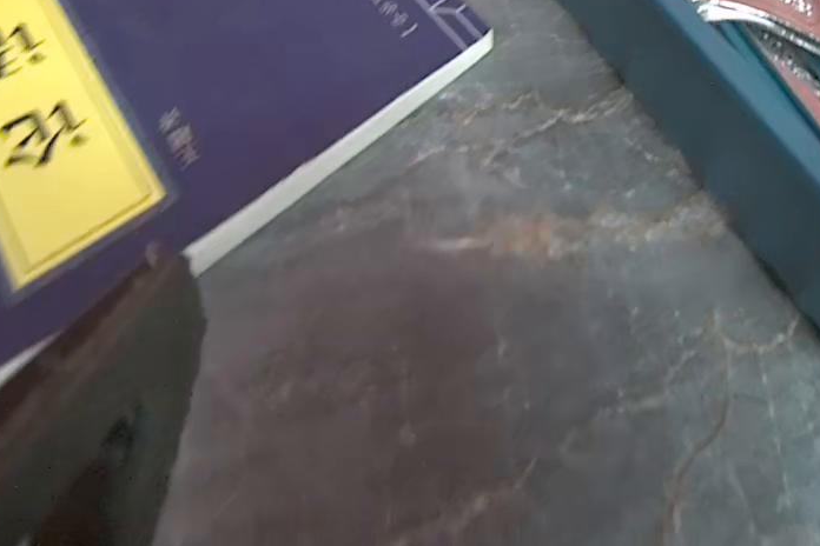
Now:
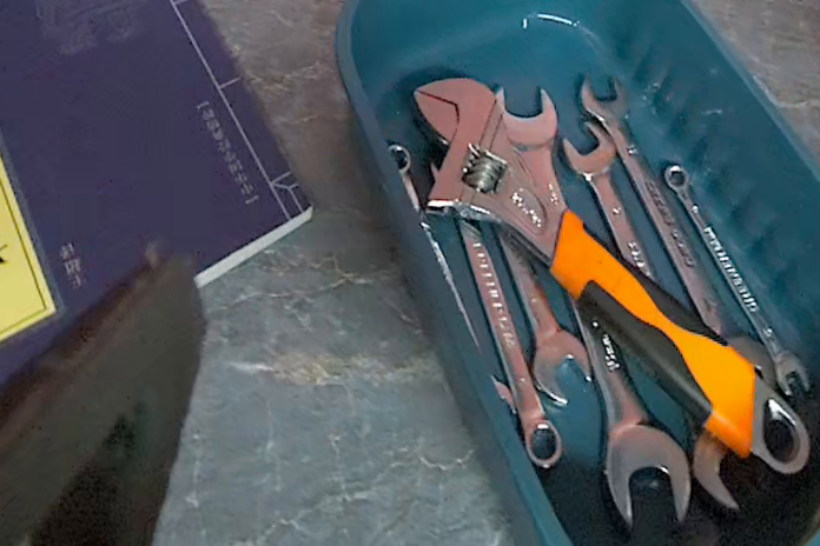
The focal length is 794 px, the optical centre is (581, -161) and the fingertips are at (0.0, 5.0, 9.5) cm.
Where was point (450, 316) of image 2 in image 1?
[745, 134]
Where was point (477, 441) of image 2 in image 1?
[801, 308]
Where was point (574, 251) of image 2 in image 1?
out of view
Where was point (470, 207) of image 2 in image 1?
[710, 2]
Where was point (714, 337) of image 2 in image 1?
out of view
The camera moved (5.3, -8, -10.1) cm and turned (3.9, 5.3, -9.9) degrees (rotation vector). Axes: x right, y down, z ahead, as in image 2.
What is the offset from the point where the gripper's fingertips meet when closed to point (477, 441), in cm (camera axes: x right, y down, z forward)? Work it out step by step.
Match in image 1: (801, 308)
Lens distortion: small
Without the rotation = (801, 308) rotated by (-3.9, -5.3, 9.9) degrees = (642, 401)
Disparity in x = 642 - 477 = 165 px
Pixels from centre = 642 - 581 = 61 px
Depth = (focal length · move right - pixels from centre · move ahead) / disparity = (794 · 5.3 - 61 · (-10.1)) / 165 = (4208.2 - (-616.1)) / 165 = 4824.3 / 165 = 29.2 cm
Right of the camera ≈ -3.8 cm
Down from the camera ≈ 20.8 cm
From the fingertips = (right, down, depth) - fingertips = (-3.8, 20.8, 29.2) - (0.0, 5.0, 9.5) = (-3.8, 15.8, 19.7) cm
Would the fingertips close on that exact spot? no
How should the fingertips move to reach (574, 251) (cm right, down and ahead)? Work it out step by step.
Match in image 1: out of view, so can't triangulate
Depth ≈ 32.9 cm
Right of the camera ≈ -0.3 cm
Down from the camera ≈ 16.0 cm
From the fingertips = (right, down, depth) - fingertips = (-0.3, 16.0, 32.9) - (0.0, 5.0, 9.5) = (-0.3, 11.0, 23.4) cm
Would the fingertips close on that exact spot? no
